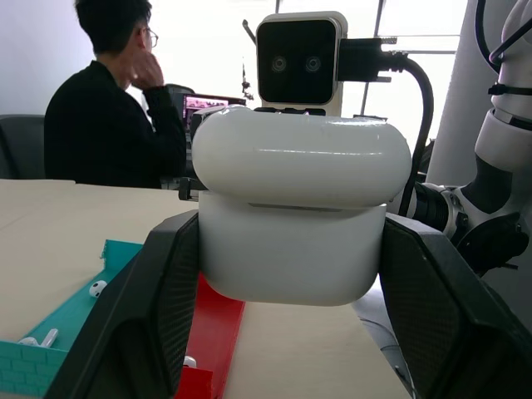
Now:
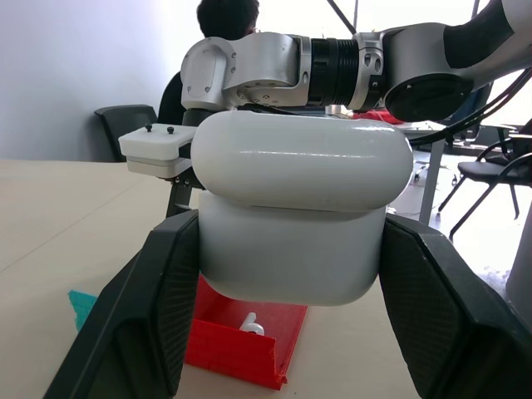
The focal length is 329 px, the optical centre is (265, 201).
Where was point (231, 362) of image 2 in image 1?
out of view
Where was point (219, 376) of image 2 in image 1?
out of view
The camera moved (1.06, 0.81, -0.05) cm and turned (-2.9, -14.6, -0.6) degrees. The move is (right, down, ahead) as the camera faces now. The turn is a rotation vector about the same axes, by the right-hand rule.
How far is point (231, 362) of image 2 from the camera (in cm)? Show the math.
Match in image 1: out of view, so can't triangulate
Depth: about 21.8 cm
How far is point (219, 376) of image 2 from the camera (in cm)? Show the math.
Match in image 1: out of view, so can't triangulate
Depth: about 23.1 cm
